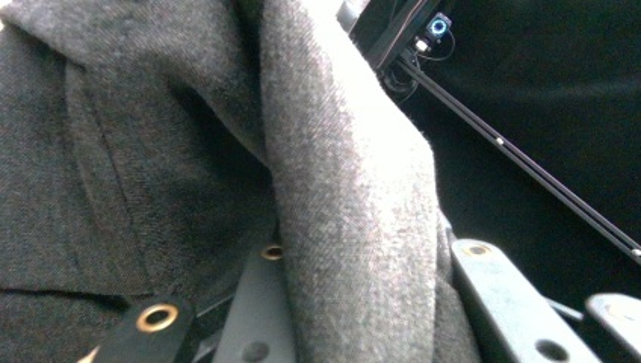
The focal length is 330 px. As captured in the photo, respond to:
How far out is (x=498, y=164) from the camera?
4.103 ft

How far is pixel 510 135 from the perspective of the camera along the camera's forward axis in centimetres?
121.6

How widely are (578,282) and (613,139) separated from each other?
0.464 m

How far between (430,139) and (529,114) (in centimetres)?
38.8

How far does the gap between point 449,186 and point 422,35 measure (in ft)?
2.131

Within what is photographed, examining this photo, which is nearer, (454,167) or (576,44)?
(576,44)

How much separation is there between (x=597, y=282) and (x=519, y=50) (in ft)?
2.697

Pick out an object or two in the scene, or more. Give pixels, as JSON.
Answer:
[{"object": "cloth", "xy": [348, 227]}]

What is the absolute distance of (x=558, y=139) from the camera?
111.0 centimetres

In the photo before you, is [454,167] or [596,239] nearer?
[596,239]

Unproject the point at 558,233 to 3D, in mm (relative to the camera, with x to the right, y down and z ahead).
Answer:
(806, 176, 1104)

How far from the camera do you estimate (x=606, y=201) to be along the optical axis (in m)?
1.019

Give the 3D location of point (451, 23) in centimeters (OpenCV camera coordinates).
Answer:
(53.6, -65.2, 134.2)

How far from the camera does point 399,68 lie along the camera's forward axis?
148.2cm

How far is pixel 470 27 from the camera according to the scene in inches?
50.71

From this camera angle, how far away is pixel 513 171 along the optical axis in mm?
1212

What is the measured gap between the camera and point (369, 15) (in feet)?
4.276
